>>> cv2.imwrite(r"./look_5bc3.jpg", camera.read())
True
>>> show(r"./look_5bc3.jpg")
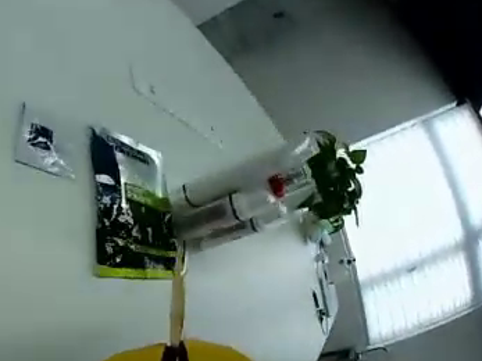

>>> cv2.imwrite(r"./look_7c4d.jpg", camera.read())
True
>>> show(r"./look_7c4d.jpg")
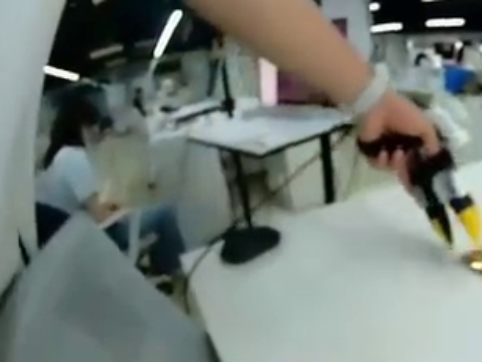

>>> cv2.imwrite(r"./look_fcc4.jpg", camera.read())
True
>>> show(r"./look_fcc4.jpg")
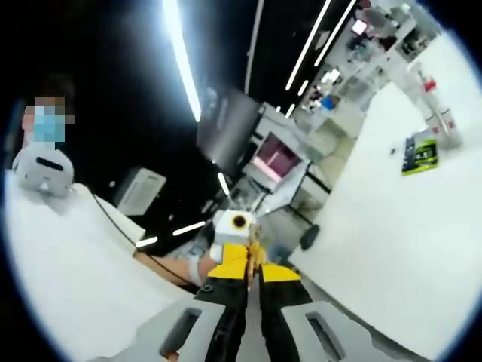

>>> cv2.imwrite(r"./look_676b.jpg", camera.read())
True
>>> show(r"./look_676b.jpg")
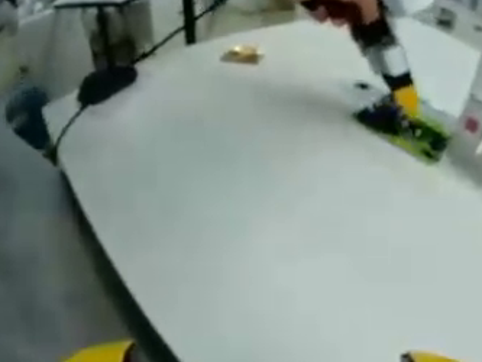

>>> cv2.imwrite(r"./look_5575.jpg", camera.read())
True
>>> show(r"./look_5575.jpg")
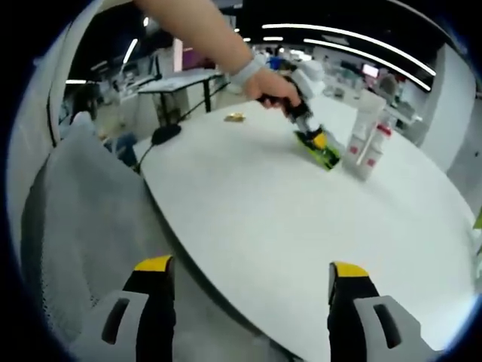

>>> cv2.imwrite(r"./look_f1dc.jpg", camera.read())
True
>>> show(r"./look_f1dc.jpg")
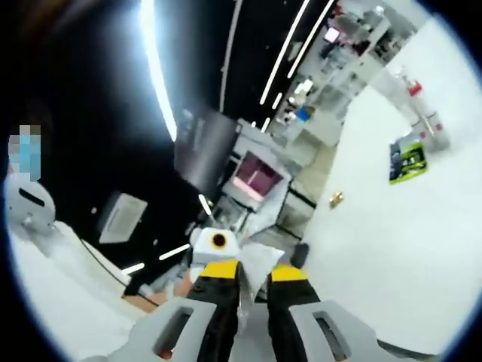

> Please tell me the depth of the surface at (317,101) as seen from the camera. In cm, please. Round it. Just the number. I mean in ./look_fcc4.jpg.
440
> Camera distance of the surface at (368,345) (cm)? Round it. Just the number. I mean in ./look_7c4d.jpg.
27
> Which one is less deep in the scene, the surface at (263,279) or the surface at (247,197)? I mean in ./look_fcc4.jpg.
surface at (263,279)
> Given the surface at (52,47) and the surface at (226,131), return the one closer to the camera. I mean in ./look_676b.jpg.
surface at (226,131)
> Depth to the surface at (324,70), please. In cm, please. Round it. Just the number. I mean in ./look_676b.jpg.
45
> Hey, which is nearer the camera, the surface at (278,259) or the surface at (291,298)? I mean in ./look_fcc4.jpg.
surface at (291,298)
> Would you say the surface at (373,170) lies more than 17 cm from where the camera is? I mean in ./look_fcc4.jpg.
Yes.
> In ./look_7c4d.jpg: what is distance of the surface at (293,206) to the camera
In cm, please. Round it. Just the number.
215
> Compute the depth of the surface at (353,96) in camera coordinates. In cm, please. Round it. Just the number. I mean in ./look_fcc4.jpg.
139
